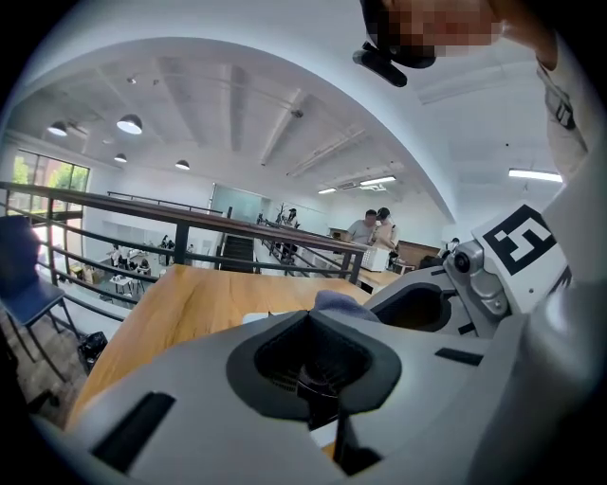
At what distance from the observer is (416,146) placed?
129.5 centimetres

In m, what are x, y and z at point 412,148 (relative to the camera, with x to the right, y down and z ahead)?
(1.228, -1.061, 1.232)

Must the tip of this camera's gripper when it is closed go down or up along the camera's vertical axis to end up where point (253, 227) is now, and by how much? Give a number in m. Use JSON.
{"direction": "up", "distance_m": 0.126}

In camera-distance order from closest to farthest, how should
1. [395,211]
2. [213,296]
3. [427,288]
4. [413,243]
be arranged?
1. [427,288]
2. [213,296]
3. [413,243]
4. [395,211]

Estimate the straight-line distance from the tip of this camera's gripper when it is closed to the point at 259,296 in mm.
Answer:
449

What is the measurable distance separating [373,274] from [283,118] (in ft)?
12.28

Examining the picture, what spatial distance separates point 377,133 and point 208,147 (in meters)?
6.04

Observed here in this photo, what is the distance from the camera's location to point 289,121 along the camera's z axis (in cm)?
289.8

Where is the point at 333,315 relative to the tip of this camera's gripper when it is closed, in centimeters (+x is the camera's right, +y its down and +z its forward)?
(1.3, 0.0, -1.6)

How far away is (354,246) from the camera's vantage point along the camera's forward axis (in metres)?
1.12

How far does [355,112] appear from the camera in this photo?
3.083 feet

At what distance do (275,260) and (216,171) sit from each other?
14.855 ft

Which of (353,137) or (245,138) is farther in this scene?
(245,138)

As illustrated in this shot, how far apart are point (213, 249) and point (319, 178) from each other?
15.992ft

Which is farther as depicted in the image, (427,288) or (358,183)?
(358,183)

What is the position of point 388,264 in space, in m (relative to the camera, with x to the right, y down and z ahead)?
(1.285, 0.364, 1.990)

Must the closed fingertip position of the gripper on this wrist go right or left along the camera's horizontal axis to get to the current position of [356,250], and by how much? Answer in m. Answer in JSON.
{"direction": "right", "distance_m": 0.417}

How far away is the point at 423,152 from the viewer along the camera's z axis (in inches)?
54.91

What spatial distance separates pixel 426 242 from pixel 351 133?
3511mm

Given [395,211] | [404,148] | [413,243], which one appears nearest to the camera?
[404,148]

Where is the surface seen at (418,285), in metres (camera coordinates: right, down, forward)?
(0.113, 0.044, 0.116)

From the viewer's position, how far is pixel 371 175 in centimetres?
406.6

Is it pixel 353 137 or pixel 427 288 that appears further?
pixel 353 137

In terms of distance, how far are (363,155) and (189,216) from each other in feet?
14.02

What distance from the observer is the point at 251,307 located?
0.42 meters

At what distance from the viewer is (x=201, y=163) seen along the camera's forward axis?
4464 mm

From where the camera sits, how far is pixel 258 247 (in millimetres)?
4988
